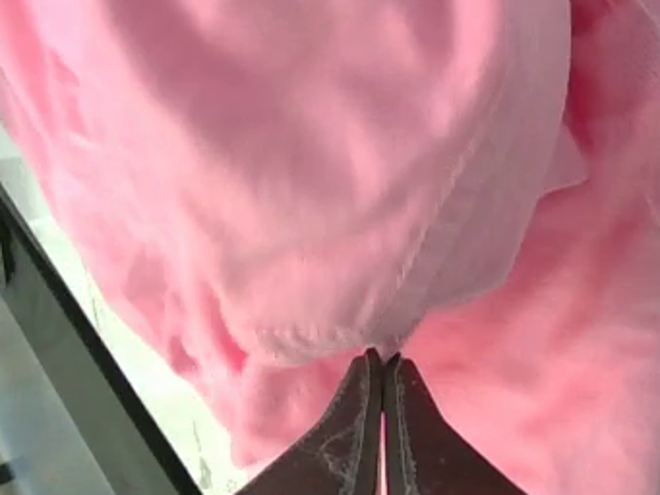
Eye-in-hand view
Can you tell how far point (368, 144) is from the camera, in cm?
Looks like 14.5 cm.
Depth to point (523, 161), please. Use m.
Approximately 0.148 m.
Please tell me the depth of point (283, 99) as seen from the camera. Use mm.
Around 155 mm.
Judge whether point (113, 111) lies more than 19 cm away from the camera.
Yes
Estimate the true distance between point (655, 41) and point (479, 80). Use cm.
~3.7 cm
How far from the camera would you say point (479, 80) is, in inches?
5.4 in or so.
